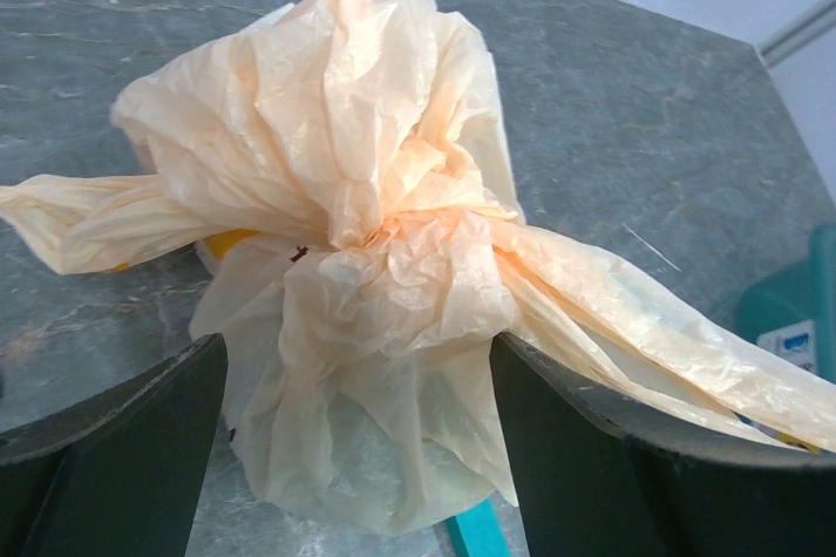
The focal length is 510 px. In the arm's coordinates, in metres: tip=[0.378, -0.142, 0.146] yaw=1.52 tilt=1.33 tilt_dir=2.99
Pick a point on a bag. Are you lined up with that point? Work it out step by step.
Bag: at (317, 129)
Where the gripper would land if it went straight down: (357, 346)
Gap right in the picture: about -0.020 m
Gap up in the picture: about 0.061 m
Picture right, in the arm's axes = (cos(yaw), sin(yaw)) = (cos(1.52), sin(1.52)) = (0.051, 0.999)
Picture up, in the arm's axes = (-sin(yaw), cos(yaw)) = (-0.999, 0.051)
Move = gap right * picture right + gap up * picture up = -0.020 * (0.051, 0.999) + 0.061 * (-0.999, 0.051) = (-0.062, -0.017) m
Goal = tip + move = (0.378, -0.142) + (-0.062, -0.017) = (0.316, -0.159) m
Length of the move = sqrt((-0.062)^2 + (-0.017)^2) = 0.064 m
Lined up (within 0.02 m)? 0.064 >= 0.02, so no
